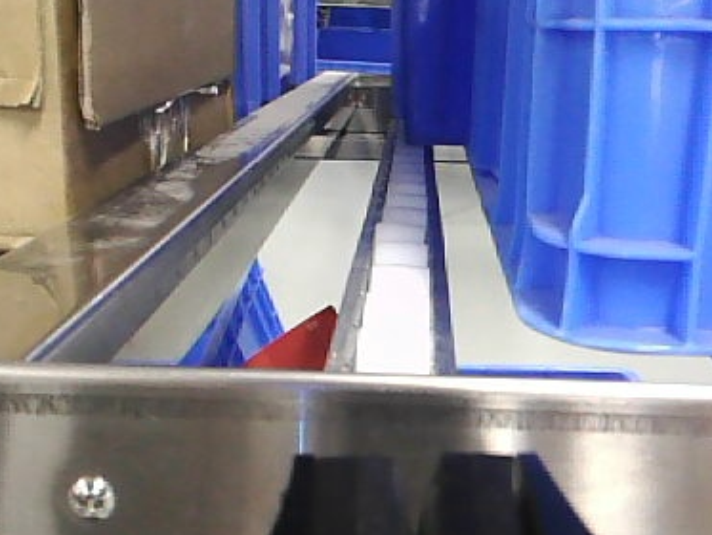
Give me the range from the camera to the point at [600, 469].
18.8 centimeters.
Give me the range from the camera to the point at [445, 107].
68.7 centimeters.
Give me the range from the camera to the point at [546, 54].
25.5 centimeters.
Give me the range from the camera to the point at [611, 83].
23.2 centimeters.
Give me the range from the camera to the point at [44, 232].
32.5 centimeters.
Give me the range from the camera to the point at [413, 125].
71.0 centimeters.
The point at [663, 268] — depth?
24.1 centimeters.
